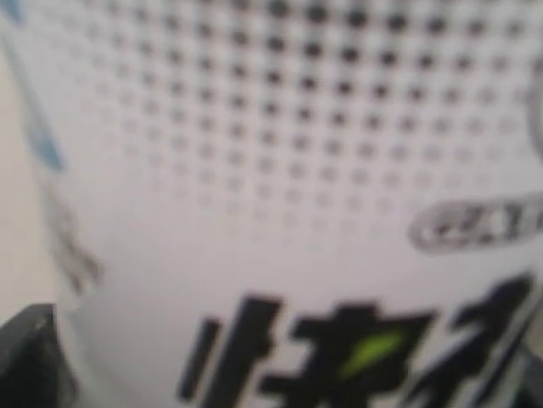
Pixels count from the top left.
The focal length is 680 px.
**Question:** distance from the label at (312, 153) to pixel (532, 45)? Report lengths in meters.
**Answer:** roughly 0.016 m

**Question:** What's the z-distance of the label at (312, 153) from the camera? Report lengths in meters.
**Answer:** I'd say 0.048 m.

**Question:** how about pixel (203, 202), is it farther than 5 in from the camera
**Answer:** no

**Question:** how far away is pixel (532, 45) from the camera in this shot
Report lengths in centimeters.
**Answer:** Its depth is about 4.6 cm.

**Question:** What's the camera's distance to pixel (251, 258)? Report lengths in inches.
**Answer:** I'd say 2.1 in.

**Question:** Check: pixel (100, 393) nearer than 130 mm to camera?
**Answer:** yes

